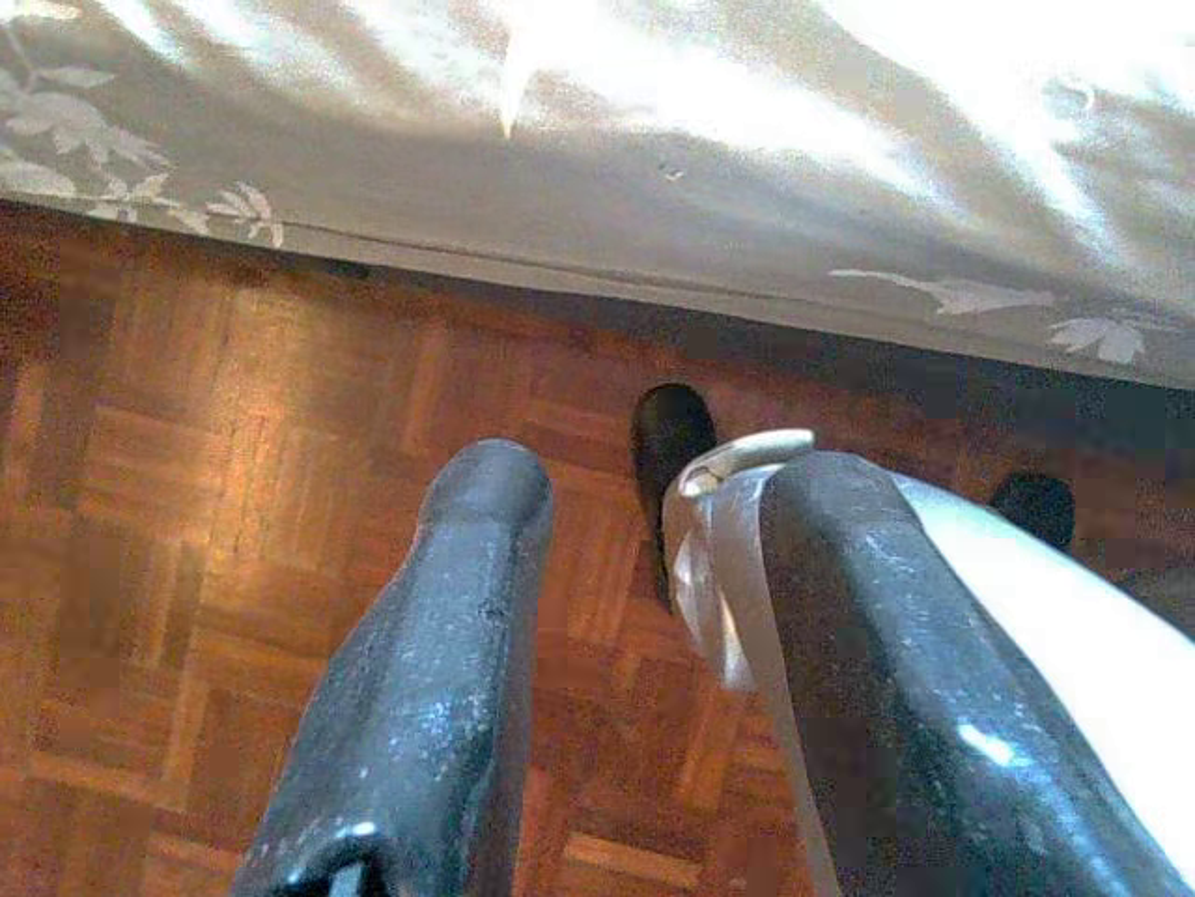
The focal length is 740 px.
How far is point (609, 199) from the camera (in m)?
0.262
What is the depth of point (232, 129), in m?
0.268
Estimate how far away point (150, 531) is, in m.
0.691
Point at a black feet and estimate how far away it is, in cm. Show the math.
Location: (1035, 503)
Edges: (1002, 486), (1072, 521)
Size in the image = √((1072 − 1002)² + (521 − 486)²) = 78 px
Physical size ≈ 6.5 cm
Depth = focal length × physical size / size in the image = 740 × 6.5 / 78 = 61.7 cm
